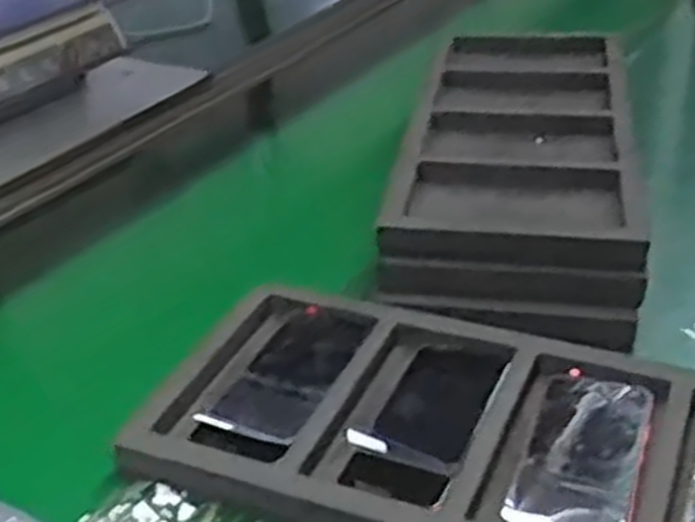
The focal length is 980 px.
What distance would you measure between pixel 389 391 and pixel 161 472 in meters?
0.169

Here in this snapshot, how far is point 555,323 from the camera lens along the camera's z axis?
0.799m

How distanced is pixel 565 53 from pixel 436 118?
0.224 m

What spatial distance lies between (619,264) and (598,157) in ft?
0.469

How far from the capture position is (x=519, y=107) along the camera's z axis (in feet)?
3.451

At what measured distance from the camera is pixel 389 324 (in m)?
0.795

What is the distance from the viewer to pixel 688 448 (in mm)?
672

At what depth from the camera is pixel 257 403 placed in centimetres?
73.5

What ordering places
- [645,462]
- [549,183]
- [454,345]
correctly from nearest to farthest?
[645,462] < [454,345] < [549,183]

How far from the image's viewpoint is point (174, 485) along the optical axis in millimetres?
691

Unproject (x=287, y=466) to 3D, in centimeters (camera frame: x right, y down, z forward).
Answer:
(-4.0, 13.9, 66.6)

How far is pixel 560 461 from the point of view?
2.171 ft

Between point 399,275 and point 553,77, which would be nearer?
point 399,275

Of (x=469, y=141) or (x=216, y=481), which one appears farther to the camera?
(x=469, y=141)

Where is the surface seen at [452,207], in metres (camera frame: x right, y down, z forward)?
(0.092, -0.047, 0.854)

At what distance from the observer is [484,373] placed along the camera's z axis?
0.752 m

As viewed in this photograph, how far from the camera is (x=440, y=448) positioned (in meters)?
0.651

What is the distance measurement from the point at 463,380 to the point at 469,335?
0.057 meters

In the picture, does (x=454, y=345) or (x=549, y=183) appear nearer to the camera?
(x=454, y=345)

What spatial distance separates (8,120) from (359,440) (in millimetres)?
853

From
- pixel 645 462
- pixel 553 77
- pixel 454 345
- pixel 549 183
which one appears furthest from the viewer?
pixel 553 77

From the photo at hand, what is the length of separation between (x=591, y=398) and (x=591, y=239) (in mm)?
143

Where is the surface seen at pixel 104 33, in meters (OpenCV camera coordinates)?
(-0.339, -0.317, 1.386)
